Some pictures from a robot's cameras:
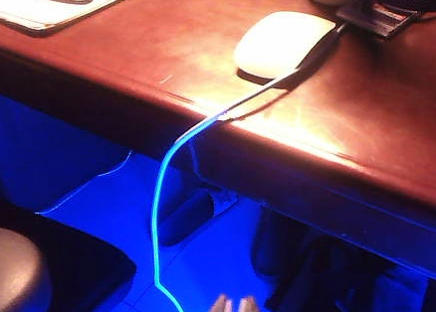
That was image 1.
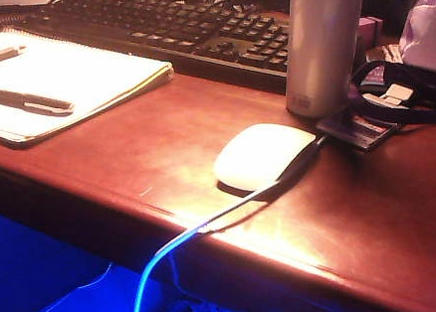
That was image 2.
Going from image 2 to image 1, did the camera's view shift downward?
yes
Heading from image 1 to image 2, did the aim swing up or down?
up
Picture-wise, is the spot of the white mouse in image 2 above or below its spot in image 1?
below
